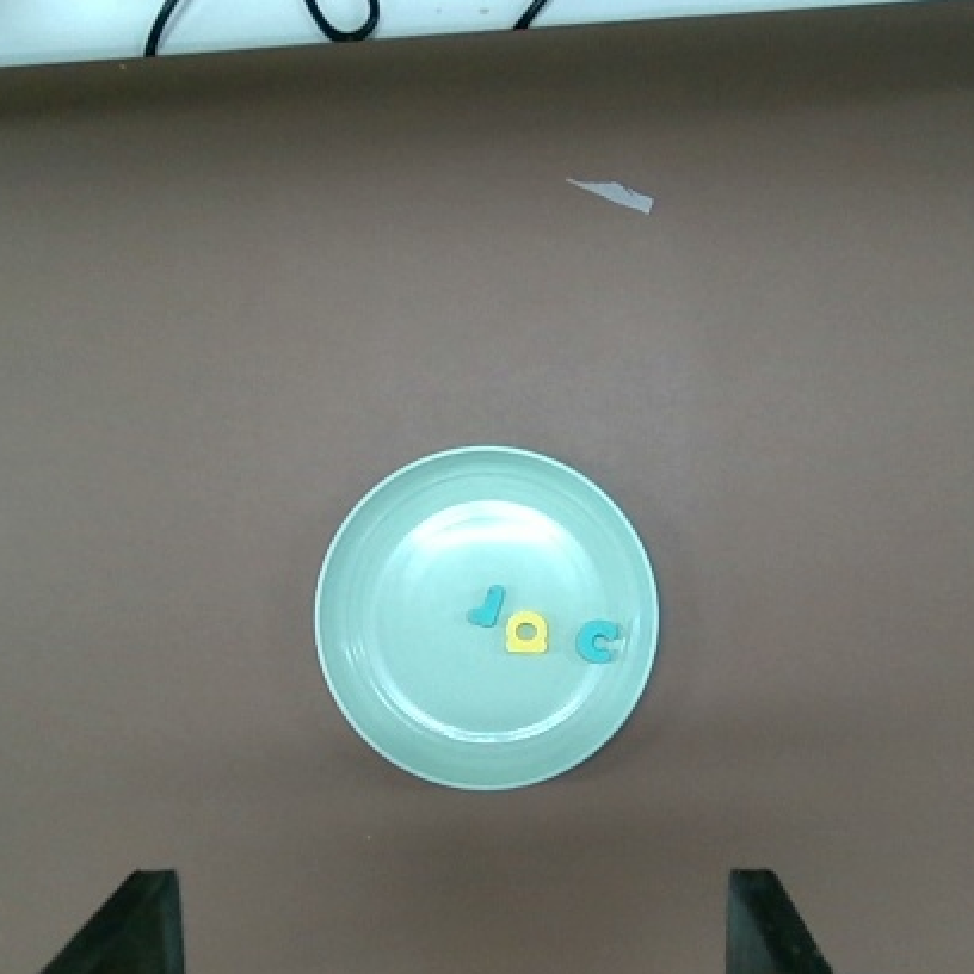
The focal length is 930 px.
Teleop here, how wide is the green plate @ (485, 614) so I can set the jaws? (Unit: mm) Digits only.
197
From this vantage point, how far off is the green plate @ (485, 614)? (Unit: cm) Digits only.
55
